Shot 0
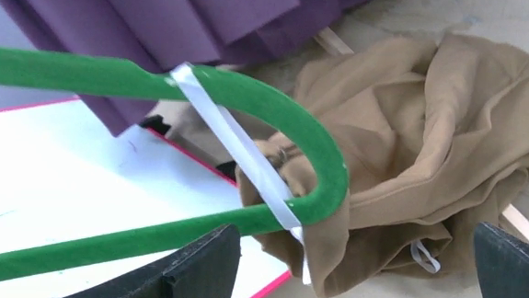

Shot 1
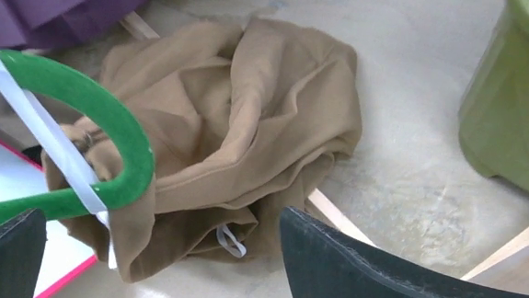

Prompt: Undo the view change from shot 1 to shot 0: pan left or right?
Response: right

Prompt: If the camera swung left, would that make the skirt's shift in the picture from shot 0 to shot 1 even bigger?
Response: no

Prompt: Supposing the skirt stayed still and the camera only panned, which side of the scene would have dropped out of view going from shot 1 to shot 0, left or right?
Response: right

